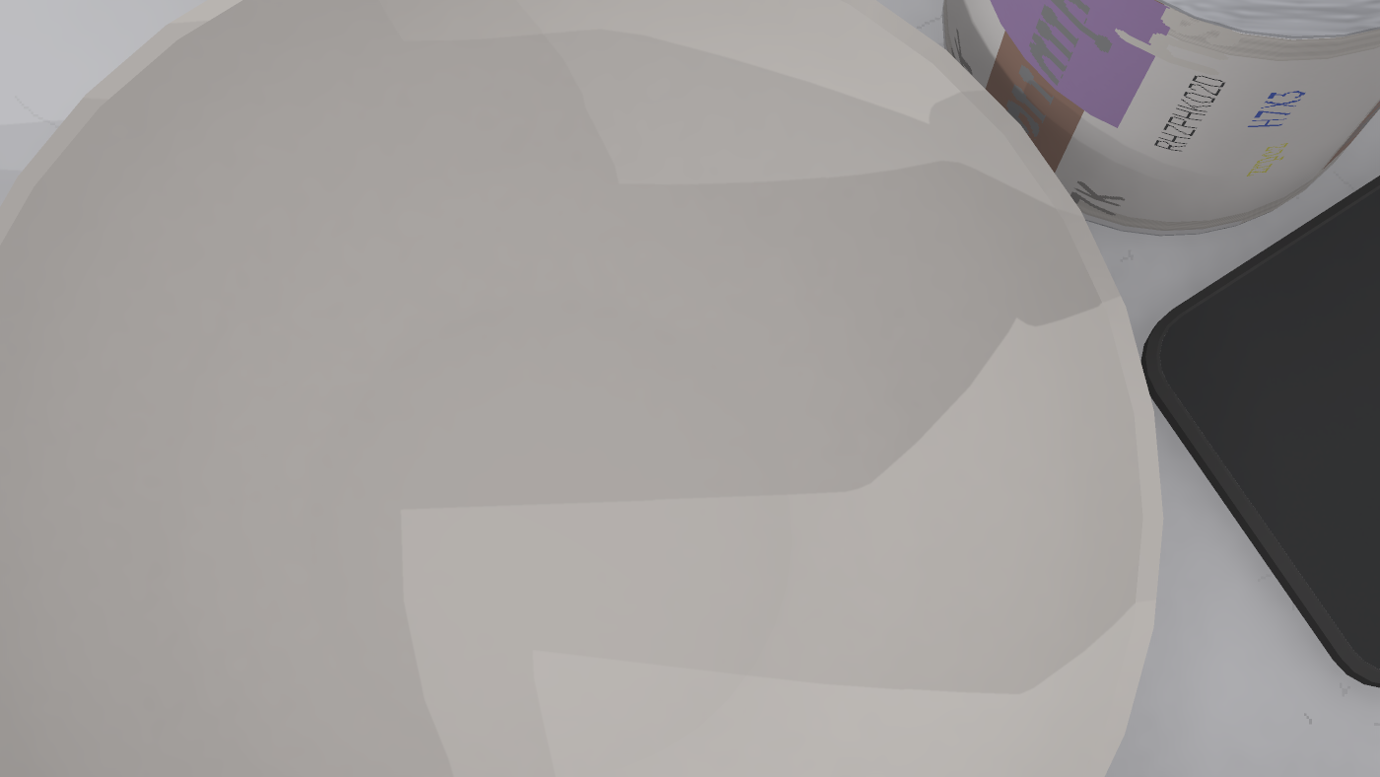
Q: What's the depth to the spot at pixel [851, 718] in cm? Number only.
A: 41.9
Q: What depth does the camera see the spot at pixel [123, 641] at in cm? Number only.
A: 41.4
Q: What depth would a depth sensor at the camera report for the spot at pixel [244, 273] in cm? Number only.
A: 42.9
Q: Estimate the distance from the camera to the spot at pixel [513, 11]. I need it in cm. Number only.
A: 42.1
